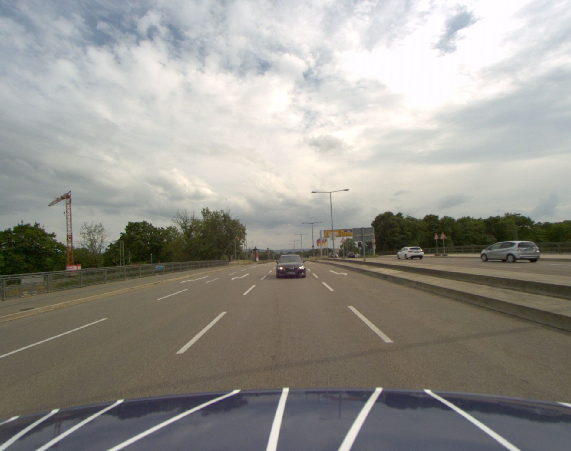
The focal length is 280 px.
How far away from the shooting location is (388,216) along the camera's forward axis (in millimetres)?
74742

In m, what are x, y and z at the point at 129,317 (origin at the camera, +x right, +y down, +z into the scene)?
(-4.58, 2.72, 7.89)

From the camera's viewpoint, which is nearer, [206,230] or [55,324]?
[55,324]

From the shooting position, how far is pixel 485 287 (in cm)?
858

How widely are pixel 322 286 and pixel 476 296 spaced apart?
21.8 ft

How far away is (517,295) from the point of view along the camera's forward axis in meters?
7.23

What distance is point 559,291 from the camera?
623cm

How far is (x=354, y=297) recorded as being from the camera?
31.6 ft

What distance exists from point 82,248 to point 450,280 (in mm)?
76666

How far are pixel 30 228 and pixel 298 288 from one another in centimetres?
7595

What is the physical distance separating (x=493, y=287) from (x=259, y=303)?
23.9 feet

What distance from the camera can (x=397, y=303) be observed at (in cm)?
819

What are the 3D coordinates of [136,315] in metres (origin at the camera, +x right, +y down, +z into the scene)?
(-4.48, 2.73, 8.09)

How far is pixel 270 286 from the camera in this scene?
13.2 metres

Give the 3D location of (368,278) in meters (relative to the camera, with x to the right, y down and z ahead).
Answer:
(4.71, 3.06, 15.41)

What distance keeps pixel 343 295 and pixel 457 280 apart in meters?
4.29

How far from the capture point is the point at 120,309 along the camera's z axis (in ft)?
31.1

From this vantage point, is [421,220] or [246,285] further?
[421,220]

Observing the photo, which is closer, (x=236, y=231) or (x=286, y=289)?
(x=286, y=289)

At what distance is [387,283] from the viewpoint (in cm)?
1322

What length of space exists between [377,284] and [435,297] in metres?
4.10

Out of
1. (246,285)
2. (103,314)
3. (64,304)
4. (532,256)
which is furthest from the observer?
(532,256)

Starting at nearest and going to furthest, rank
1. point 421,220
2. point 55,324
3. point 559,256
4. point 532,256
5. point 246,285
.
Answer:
point 55,324
point 246,285
point 532,256
point 559,256
point 421,220
